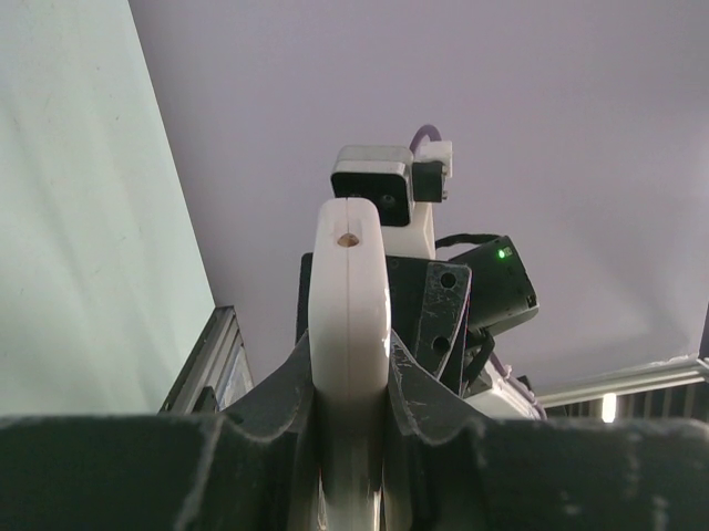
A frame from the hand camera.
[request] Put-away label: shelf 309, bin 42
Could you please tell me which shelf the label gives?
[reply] Shelf 309
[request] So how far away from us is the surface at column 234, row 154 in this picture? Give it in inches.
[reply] around 26.4 in
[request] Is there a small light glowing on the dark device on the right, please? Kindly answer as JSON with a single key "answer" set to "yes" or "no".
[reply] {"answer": "yes"}
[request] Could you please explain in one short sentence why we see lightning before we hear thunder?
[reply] Light travels much faster than sound, so the flash reaches us first.
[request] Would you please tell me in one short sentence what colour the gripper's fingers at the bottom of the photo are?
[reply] The gripper's fingers are dark grey to black.
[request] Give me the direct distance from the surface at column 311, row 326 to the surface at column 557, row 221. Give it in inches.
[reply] around 29.2 in
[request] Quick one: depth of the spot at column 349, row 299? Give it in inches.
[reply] around 3.5 in
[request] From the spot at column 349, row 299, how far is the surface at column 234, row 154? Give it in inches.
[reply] around 25.2 in
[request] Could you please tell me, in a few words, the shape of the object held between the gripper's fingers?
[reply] Long with a rounded end
